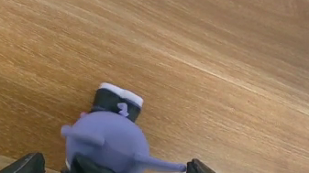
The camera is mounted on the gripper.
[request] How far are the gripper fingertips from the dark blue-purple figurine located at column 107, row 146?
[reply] 1.2 centimeters
